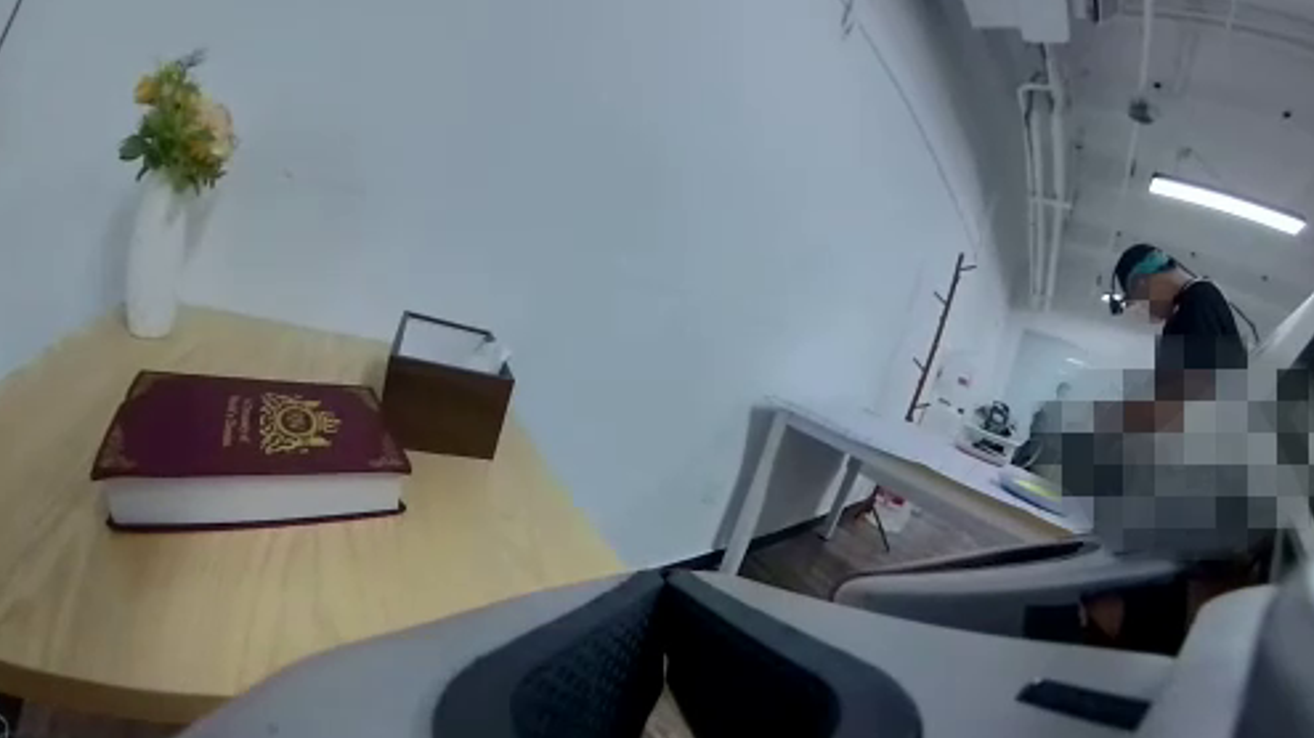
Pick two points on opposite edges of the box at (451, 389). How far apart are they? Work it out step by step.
Real size: about 12.2 cm
Edges: (387, 375), (509, 403)
Size in pixels = sqrt((509 - 387)^2 + (403 - 375)^2) = 125 px
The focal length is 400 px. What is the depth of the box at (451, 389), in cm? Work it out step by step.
Depth = focal length * real size / size in pixels = 400 * 12.2 / 125 = 39.0 cm
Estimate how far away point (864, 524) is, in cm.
219.6
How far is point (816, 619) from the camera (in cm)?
7.2
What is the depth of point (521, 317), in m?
0.75
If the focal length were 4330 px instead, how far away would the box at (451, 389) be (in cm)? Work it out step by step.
Depth = focal length * real size / size in pixels = 4330 * 12.2 / 125 = 422.6 cm
